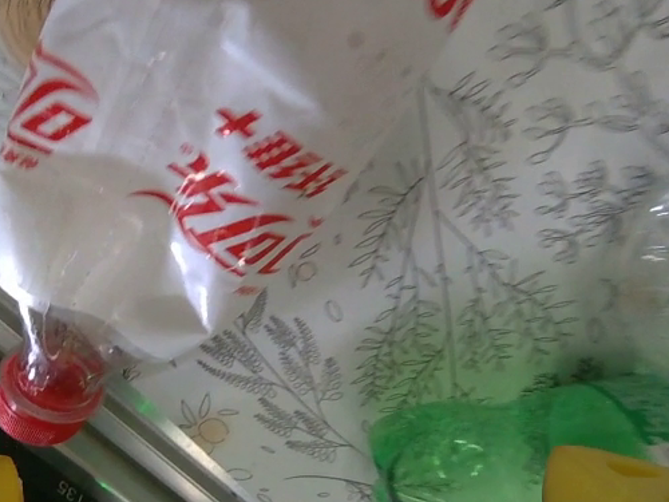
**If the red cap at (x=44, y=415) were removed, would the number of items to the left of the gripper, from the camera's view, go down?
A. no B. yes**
B. yes

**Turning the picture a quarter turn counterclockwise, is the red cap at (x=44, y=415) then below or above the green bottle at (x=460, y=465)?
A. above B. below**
B. below

